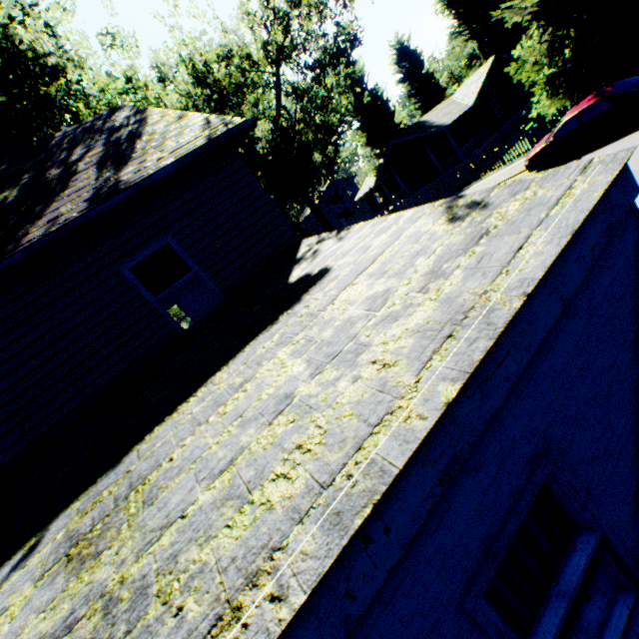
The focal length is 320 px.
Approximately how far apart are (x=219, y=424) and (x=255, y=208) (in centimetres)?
505

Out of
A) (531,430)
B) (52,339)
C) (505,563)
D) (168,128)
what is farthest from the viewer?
(168,128)

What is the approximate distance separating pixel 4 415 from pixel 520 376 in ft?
21.7

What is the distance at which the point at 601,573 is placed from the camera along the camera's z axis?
2.52 m

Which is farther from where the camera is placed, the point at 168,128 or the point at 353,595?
the point at 168,128

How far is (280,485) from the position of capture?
5.39 feet

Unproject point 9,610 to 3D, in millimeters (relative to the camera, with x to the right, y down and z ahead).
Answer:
(-2028, 1904, 2090)

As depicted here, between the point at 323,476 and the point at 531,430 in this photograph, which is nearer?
the point at 323,476

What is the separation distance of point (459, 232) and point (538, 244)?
2.82 feet

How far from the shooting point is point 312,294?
3.73m

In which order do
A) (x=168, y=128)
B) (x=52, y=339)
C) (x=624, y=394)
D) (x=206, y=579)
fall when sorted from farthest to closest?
1. (x=168, y=128)
2. (x=52, y=339)
3. (x=624, y=394)
4. (x=206, y=579)

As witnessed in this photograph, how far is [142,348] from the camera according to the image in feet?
18.1

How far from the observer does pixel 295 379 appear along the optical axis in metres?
2.40

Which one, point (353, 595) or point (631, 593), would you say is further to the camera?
point (631, 593)

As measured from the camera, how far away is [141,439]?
3119mm

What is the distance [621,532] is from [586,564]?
17.4 inches

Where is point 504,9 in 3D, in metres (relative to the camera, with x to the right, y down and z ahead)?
(19.42, -32.51, 33.50)

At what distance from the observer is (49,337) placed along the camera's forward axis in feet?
16.5

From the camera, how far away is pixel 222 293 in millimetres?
6105

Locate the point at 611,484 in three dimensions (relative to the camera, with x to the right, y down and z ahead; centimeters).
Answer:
(200, 113, 219)

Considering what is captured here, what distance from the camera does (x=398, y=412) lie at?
62.5 inches

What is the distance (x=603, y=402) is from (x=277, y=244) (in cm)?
565

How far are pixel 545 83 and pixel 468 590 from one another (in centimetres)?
2065
